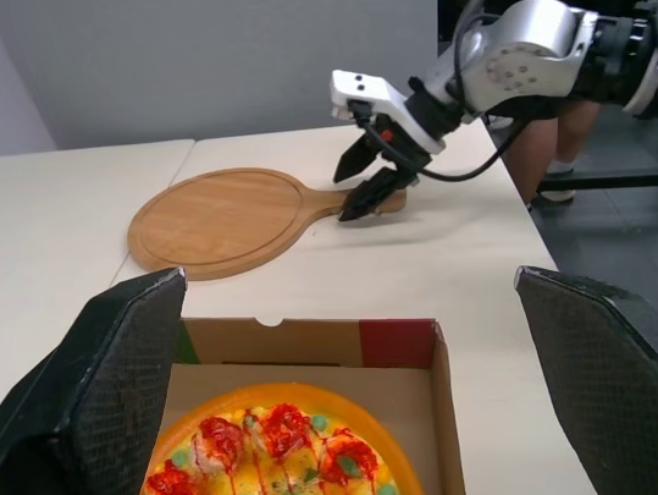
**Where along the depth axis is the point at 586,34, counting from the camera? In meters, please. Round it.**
I'd say 0.34 m.

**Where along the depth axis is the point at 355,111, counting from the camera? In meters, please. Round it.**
I'd say 0.42 m.

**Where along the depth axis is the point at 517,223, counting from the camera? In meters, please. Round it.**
I'd say 0.45 m.

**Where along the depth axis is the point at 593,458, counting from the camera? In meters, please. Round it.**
I'd say 0.08 m.

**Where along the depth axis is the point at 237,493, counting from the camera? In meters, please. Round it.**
I'd say 0.26 m.

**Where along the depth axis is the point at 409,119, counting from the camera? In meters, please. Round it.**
I'd say 0.42 m.

